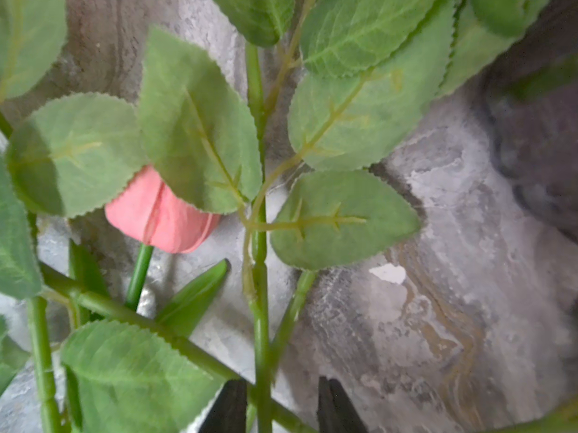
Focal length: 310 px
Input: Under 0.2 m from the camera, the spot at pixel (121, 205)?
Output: Yes.
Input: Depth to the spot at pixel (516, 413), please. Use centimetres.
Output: Roughly 11.3 cm.
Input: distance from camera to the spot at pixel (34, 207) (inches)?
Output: Approximately 3.6 in.
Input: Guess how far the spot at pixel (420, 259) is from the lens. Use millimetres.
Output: Its depth is about 116 mm.
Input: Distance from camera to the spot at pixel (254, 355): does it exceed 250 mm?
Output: No.
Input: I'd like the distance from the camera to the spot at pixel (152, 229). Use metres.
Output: Around 0.092 m.
